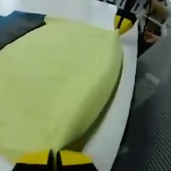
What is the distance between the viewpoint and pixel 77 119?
0.145 m

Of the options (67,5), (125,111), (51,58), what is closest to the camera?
(125,111)

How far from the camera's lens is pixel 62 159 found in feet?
0.304

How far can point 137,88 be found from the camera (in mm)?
244

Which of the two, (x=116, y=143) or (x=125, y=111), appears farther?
(x=125, y=111)

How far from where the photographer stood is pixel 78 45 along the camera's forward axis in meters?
0.271

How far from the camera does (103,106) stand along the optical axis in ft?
0.601

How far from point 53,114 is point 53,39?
0.602 ft

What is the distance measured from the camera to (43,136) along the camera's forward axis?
12.9 cm

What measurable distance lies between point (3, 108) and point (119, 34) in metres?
0.303

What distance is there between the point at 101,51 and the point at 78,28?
0.113m

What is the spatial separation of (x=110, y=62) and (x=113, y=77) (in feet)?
0.097

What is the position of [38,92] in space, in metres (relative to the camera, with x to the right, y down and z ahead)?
(-0.061, 0.008, 0.173)

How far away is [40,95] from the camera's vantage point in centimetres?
16.9

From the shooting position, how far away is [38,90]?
0.174 m

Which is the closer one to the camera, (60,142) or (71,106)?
(60,142)

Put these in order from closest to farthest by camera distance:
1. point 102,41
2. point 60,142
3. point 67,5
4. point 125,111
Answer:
point 60,142 → point 125,111 → point 102,41 → point 67,5

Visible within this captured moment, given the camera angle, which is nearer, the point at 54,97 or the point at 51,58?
the point at 54,97

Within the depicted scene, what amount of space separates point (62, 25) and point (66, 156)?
0.325 metres

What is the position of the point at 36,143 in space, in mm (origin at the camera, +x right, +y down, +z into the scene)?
(-47, 59, 122)

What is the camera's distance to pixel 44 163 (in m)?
0.083

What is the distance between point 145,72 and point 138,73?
0.021 meters

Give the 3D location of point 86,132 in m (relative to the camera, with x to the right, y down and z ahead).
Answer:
(0.003, 0.057, 0.164)
